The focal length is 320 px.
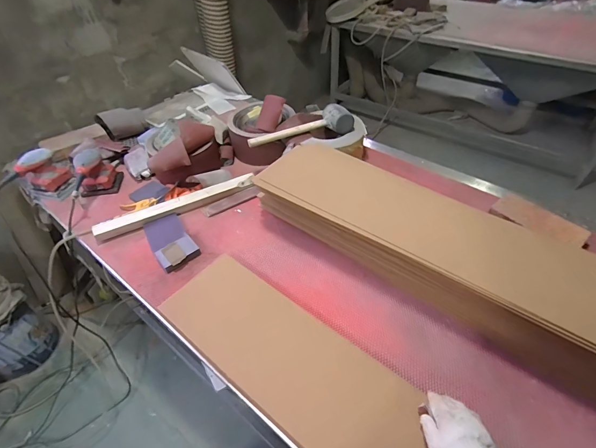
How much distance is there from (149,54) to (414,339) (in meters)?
1.794

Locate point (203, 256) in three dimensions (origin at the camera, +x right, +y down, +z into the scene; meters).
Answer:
(-0.253, 0.089, 0.869)

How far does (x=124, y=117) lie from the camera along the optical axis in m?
1.307

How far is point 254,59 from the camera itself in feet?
7.649

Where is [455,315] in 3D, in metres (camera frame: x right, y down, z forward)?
(0.348, 0.202, 0.692)

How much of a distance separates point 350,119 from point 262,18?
157.5cm

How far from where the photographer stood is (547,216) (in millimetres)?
845

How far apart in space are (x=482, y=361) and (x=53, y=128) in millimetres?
1857

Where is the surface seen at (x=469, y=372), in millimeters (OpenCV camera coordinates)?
(347, 301, 631)

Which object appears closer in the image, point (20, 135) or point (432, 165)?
point (432, 165)

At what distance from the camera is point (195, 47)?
182.4 cm

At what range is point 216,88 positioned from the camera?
159.7cm

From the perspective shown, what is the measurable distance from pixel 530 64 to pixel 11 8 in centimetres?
273.1

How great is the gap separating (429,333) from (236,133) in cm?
86.2

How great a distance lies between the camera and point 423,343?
68.2cm

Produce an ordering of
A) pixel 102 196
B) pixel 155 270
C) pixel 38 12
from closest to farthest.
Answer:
pixel 155 270 < pixel 102 196 < pixel 38 12

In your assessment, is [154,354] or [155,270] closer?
[155,270]

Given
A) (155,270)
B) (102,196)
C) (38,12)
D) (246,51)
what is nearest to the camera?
(155,270)

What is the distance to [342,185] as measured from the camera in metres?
0.852

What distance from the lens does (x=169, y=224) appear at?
960mm

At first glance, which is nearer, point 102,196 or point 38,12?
point 102,196

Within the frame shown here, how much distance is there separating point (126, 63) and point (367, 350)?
1.724 m

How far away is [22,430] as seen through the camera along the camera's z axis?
1275 millimetres
